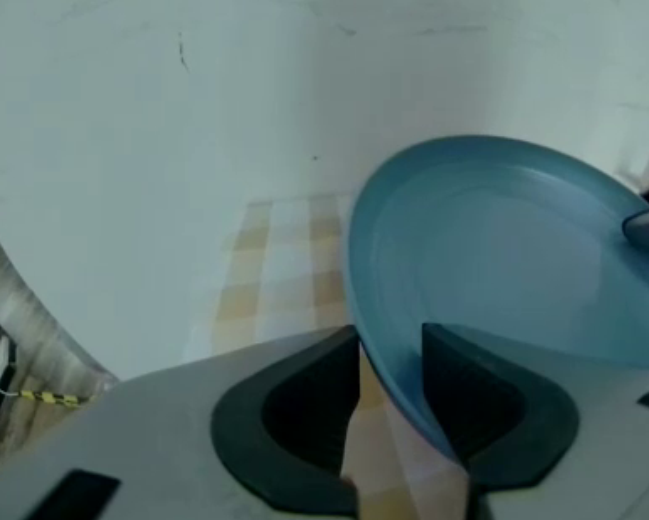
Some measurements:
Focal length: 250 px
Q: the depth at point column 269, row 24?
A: 169 millimeters
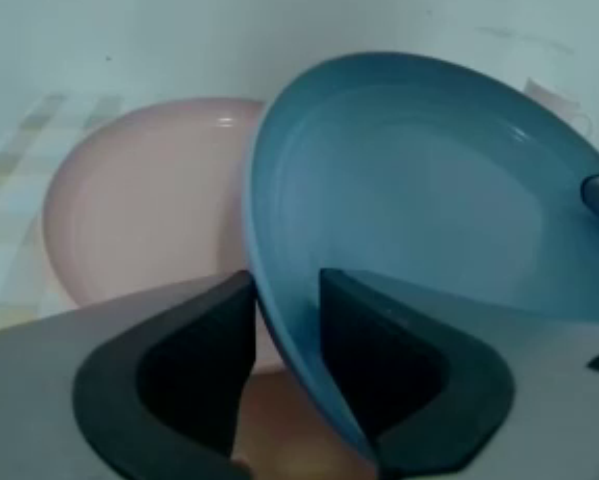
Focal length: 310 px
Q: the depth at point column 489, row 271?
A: 157 millimeters
